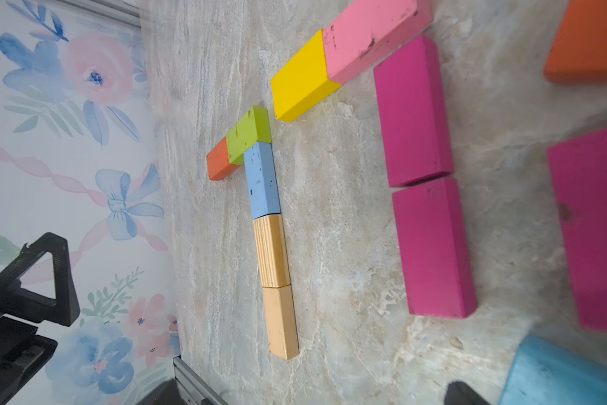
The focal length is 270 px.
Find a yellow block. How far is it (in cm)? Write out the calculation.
Pixel: (303, 85)
Endpoints: (289, 60), (319, 101)
Size in pixels = sqrt((319 - 289)^2 + (101 - 60)^2) = 51 px
Physical size: about 3.6 cm
Depth = focal length * physical size / size in pixels = 270 * 3.6 / 51 = 19.1 cm
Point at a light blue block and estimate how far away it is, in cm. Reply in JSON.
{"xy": [561, 396], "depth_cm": 10.2}
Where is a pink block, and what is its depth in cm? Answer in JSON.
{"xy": [428, 211], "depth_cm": 13.2}
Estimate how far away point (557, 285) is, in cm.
11.1
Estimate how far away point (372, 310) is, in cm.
18.0
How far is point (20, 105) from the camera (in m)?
0.503
